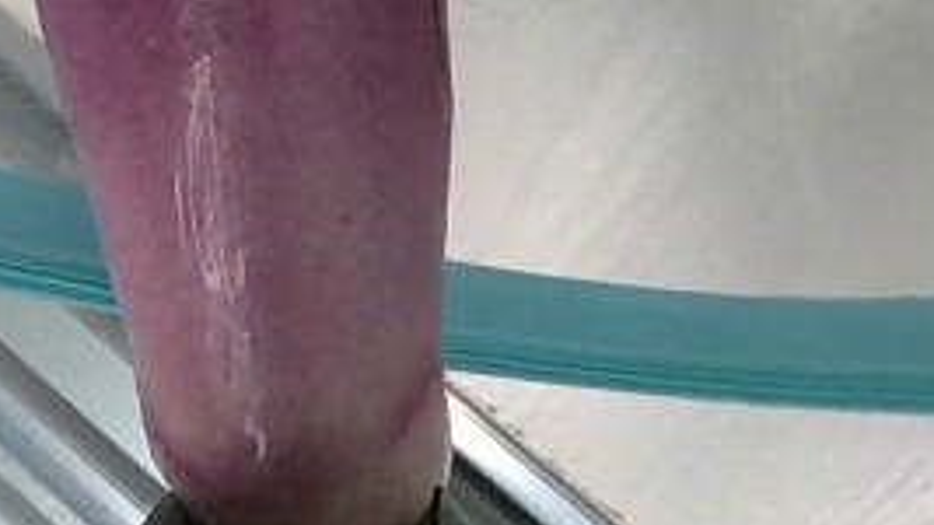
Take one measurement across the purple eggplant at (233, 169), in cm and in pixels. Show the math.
True span ≈ 3.3 cm
Edge pixels: (82, 169), (449, 169)
Apparent span = 449 - 82 = 367 px
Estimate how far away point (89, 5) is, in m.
0.112
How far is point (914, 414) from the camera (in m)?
0.230
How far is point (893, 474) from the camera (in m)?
0.235
